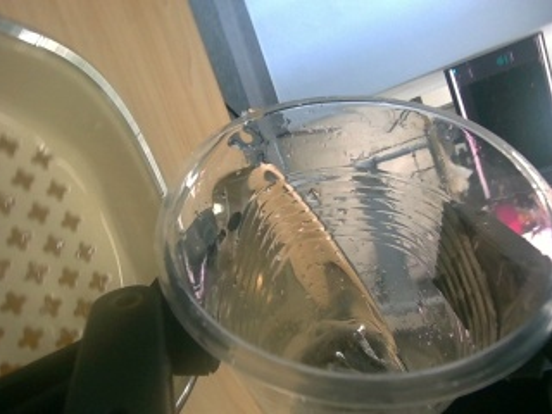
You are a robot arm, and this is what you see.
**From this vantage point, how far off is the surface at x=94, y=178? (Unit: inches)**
5.9 inches

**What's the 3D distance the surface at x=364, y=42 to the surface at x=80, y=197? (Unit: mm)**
1640 millimeters

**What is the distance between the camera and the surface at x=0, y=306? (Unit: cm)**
11.9 centimeters

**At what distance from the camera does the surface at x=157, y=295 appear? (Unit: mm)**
74 millimeters

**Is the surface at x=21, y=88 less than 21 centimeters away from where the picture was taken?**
yes

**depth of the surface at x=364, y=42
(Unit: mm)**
1561 millimeters

